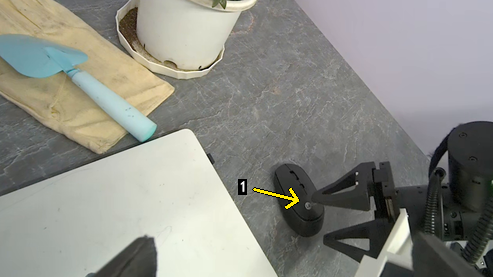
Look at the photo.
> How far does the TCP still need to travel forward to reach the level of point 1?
199 mm
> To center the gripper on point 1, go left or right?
right
